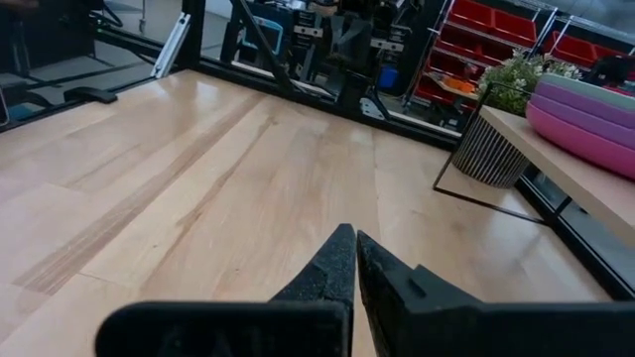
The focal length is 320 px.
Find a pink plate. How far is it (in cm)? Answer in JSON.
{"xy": [598, 150], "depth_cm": 28.9}
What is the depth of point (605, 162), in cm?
29.1
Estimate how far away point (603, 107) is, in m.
0.279
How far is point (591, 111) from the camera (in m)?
0.288
